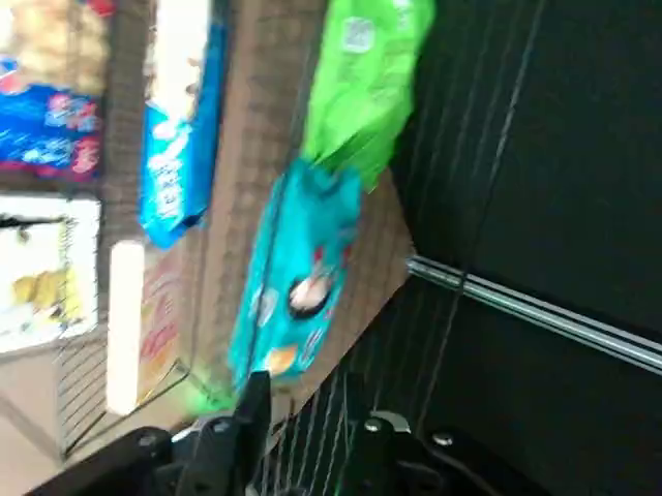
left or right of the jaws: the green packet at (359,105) Right
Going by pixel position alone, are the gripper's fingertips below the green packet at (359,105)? Yes
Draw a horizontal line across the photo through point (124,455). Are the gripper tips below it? No
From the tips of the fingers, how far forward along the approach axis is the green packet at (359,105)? ~6.1 centimetres
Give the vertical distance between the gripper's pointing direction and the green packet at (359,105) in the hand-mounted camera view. 12.1 centimetres up
